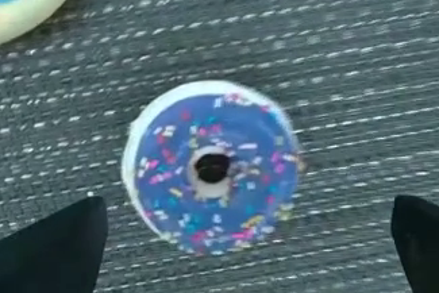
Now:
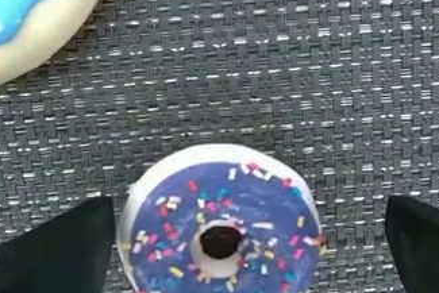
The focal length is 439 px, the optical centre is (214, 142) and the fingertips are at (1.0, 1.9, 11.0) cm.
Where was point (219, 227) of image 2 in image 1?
[210, 156]
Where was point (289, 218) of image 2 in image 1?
[269, 138]
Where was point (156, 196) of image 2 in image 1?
[154, 127]
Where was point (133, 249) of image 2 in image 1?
[137, 175]
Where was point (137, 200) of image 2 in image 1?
[137, 134]
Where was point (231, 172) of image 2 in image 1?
[217, 101]
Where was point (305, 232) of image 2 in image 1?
[284, 150]
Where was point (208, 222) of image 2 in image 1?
[201, 147]
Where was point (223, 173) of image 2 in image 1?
[210, 103]
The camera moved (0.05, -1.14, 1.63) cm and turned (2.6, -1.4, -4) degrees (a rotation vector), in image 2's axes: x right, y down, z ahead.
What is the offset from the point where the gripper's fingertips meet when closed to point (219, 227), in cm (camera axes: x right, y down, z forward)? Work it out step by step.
In image 1: (210, 156)
Lens distortion: small
Corrected for the turn = (210, 156) rotated by (-2.6, 1.4, 4) degrees = (219, 176)
Parallax in y = 176 - 227 = -51 px
Pixels from centre = 176 - 142 = 34 px
Depth = (focal length * move down - pixels from centre * move ahead) / parallax = (439 * (-1.14) - 34 * 1.63) / (-51) = (-500.46 - 55.42) / (-51) = -555.88 / (-51) = 10.9 cm
Right of the camera = (x - centre x) * depth / focal length = (219 - 214) * 10.9 / 439 = 0.1 cm
Down from the camera = (y - centre y) * depth / focal length = (227 - 142) * 10.9 / 439 = 2.1 cm
From the fingertips = (right, down, depth) - fingertips = (0.1, 2.1, 10.9) - (1.0, 1.9, 11.0) = (-0.9, 0.2, -0.1) cm
Would the fingertips close on that exact spot? yes
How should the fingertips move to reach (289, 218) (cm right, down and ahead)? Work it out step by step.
In image 1: (269, 138)
Lens distortion: small
Corrected for the turn = (269, 138) rotated by (-2.6, 1.4, 4) degrees = (279, 162)
Parallax in y = 162 - 218 = -56 px
Pixels from centre = 162 - 142 = 20 px
Depth = (focal length * move down - pixels from centre * move ahead) / parallax = (439 * (-1.14) - 20 * 1.63) / (-56) = (-500.46 - 32.6) / (-56) = -533.06 / (-56) = 9.5 cm
Right of the camera = (x - centre x) * depth / focal length = (289 - 214) * 9.5 / 439 = 1.6 cm
Down from the camera = (y - centre y) * depth / focal length = (218 - 142) * 9.5 / 439 = 1.6 cm
From the fingertips = (right, down, depth) - fingertips = (1.6, 1.6, 9.5) - (1.0, 1.9, 11.0) = (0.6, -0.3, -1.5) cm
Would the fingertips close on that exact spot? yes
